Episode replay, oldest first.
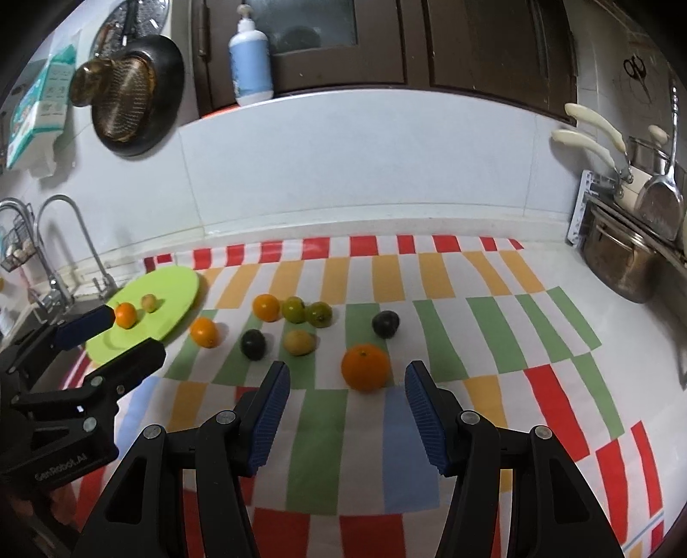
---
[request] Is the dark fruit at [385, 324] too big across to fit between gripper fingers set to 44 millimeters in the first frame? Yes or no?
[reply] no
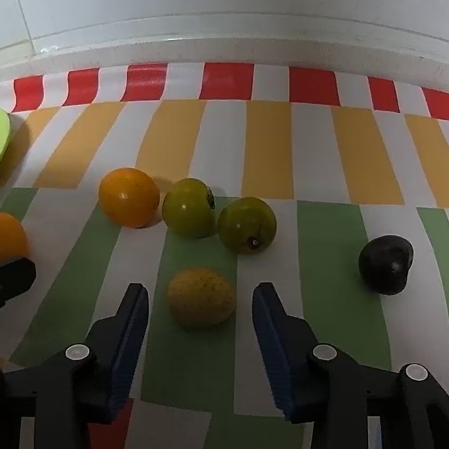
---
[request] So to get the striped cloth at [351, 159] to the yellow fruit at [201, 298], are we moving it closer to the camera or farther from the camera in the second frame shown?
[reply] closer
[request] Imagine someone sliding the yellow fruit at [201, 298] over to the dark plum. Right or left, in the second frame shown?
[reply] right
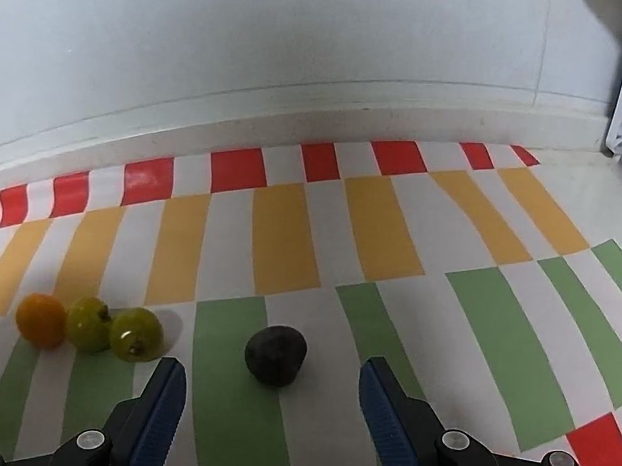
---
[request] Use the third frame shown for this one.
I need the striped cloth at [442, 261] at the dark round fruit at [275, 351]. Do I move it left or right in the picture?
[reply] left
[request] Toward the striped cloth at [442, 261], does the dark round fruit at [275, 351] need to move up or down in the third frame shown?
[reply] up
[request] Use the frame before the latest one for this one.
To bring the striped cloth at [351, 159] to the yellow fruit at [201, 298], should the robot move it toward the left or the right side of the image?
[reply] left
